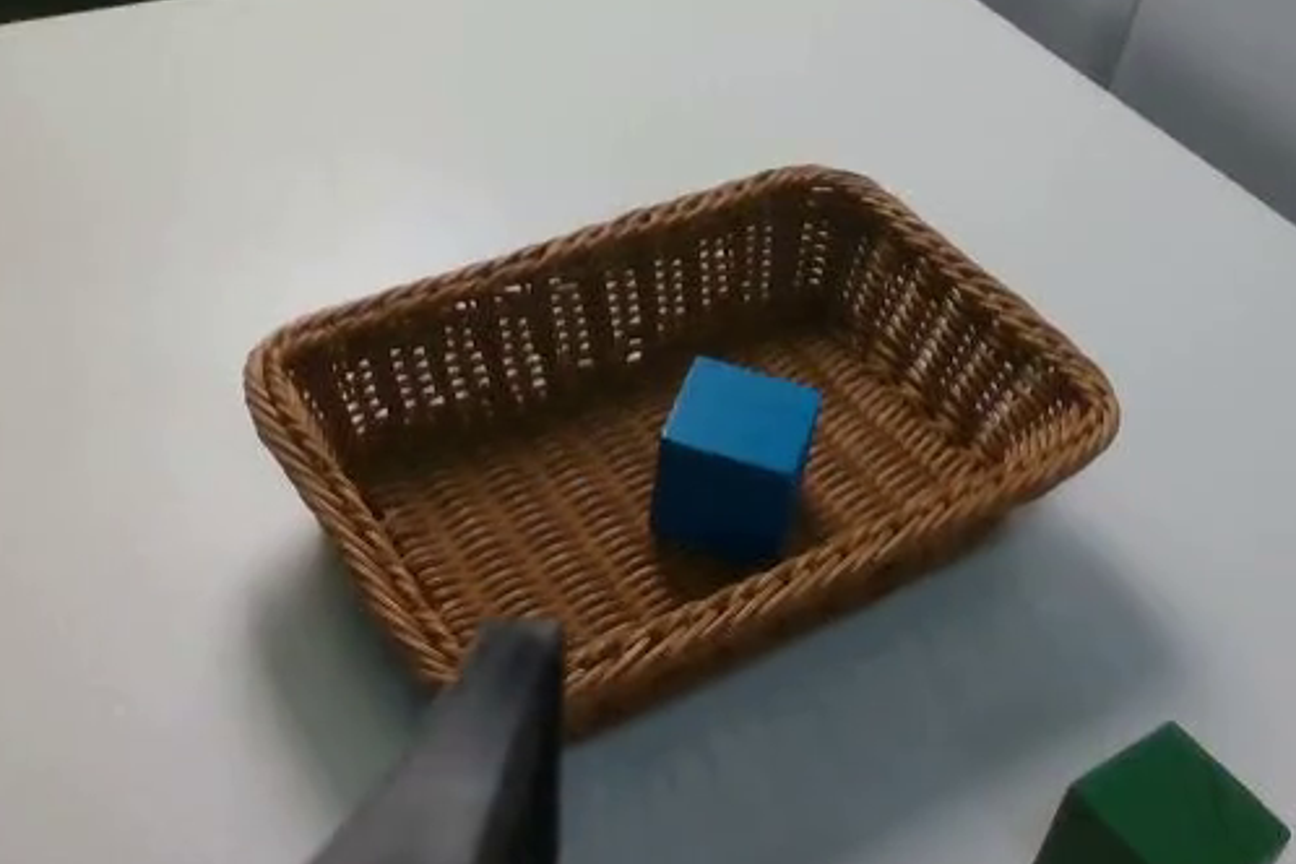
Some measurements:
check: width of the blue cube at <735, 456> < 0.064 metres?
Yes.
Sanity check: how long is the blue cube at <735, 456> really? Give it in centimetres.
Looks like 7.1 centimetres.
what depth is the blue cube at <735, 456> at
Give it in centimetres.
Maybe 56.4 centimetres.
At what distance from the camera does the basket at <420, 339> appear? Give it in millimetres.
About 617 millimetres from the camera.
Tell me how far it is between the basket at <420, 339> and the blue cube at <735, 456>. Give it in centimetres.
That's roughly 13.7 centimetres.
